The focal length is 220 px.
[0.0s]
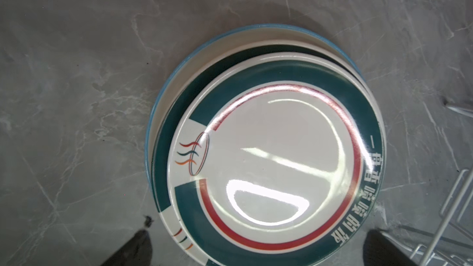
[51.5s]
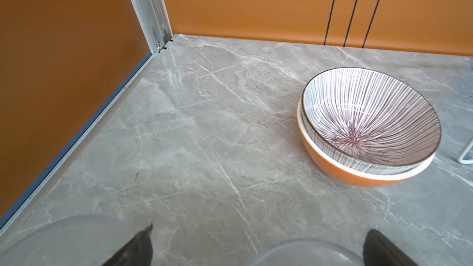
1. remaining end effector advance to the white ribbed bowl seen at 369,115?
15.0 centimeters.
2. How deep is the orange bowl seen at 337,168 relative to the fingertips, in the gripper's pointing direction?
7.6 centimeters.
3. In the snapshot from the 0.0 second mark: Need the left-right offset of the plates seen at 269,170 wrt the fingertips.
1.1 centimeters to the right.
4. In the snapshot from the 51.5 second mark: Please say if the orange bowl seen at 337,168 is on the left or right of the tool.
Right.
